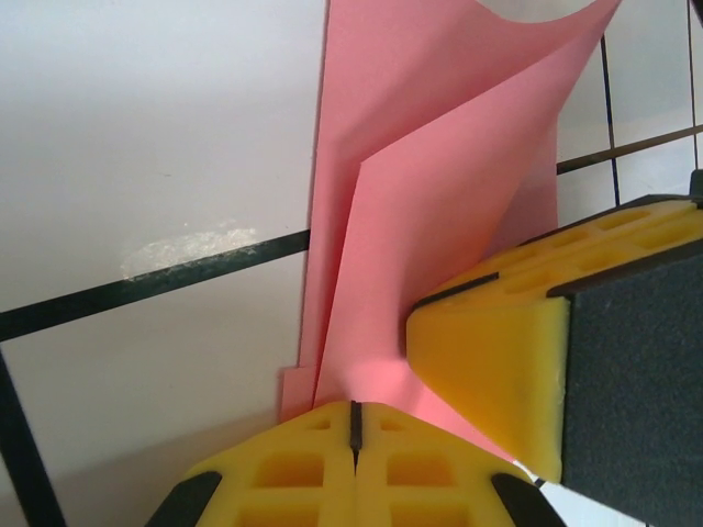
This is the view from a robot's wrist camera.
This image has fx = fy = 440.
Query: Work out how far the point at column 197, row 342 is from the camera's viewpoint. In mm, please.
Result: The point at column 197, row 342 sits about 77 mm away.
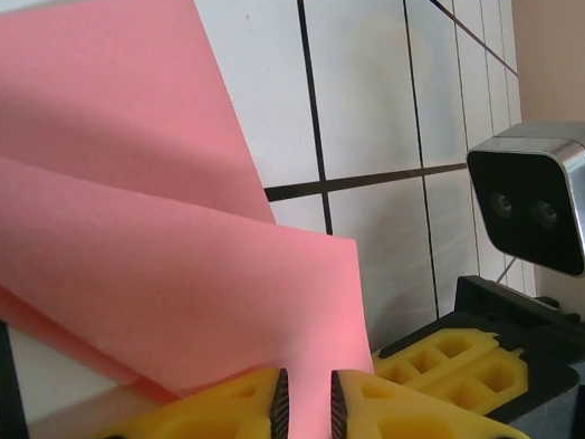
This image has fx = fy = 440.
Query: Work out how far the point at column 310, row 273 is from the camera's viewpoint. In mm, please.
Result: The point at column 310, row 273 sits about 105 mm away.
